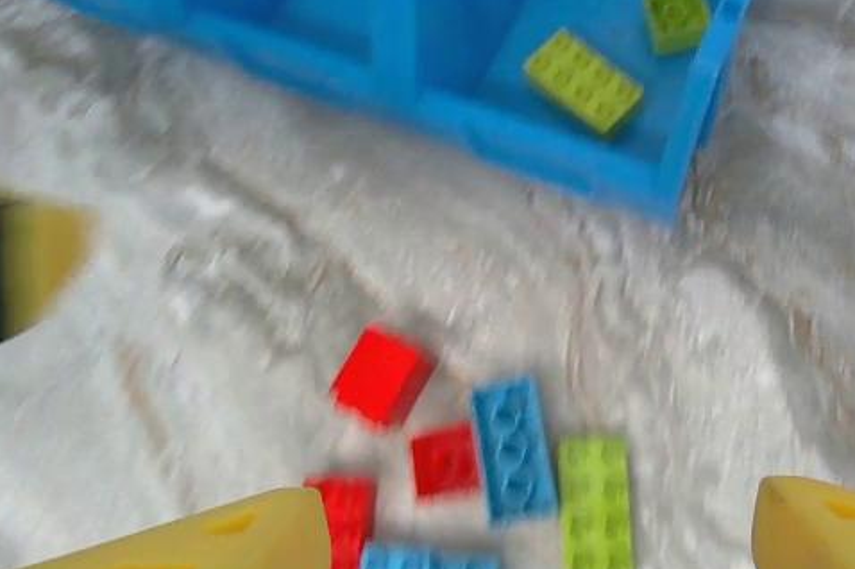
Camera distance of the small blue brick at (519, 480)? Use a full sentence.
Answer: The small blue brick at (519, 480) sits 32 cm from the camera.
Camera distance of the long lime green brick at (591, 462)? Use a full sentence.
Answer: The long lime green brick at (591, 462) sits 33 cm from the camera.
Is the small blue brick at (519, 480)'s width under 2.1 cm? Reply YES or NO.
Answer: NO
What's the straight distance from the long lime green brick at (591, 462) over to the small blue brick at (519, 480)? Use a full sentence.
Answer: The long lime green brick at (591, 462) and the small blue brick at (519, 480) are 4 cm apart.
